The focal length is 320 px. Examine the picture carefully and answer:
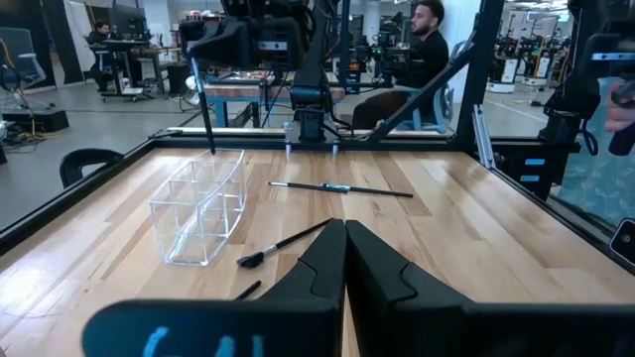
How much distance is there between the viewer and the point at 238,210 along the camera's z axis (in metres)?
0.47

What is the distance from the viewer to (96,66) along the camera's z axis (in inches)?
165.46

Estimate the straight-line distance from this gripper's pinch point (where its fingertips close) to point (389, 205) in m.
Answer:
0.40

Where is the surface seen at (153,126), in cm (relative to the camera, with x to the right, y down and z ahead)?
(-189.3, -63.6, 363.3)

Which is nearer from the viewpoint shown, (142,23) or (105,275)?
(105,275)

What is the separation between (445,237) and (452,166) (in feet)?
0.96

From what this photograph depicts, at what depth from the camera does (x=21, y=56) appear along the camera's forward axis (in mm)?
3349

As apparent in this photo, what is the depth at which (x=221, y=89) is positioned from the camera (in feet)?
5.75

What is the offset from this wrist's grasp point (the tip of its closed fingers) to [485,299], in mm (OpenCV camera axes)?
(157, 100, 212)

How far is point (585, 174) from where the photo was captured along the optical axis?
203.4cm

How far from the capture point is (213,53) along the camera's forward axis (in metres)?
0.38

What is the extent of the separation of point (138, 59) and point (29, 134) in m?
1.65

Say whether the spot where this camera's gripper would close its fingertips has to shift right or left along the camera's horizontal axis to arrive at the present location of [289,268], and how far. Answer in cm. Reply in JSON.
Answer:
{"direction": "left", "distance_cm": 4.4}

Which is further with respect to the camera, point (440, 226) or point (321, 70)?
point (321, 70)

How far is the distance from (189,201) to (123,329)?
493mm

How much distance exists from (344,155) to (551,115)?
50.2 centimetres

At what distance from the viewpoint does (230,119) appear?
2110 millimetres

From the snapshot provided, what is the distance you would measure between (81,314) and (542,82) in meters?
5.00

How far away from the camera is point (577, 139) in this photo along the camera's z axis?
771 millimetres

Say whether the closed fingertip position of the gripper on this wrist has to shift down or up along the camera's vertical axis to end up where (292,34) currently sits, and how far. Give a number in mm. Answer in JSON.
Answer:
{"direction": "up", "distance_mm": 198}

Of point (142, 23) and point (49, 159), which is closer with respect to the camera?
point (49, 159)

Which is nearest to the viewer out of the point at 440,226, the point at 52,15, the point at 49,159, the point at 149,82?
the point at 440,226

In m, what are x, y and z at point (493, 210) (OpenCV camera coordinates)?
(0.269, 0.044, 0.495)

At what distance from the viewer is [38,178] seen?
95.81 inches

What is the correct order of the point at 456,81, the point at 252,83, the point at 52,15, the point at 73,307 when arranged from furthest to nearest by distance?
the point at 52,15 > the point at 252,83 > the point at 456,81 > the point at 73,307

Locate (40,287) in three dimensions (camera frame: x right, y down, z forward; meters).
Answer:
(-0.285, 0.107, 0.324)

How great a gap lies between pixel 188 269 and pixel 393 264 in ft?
1.09
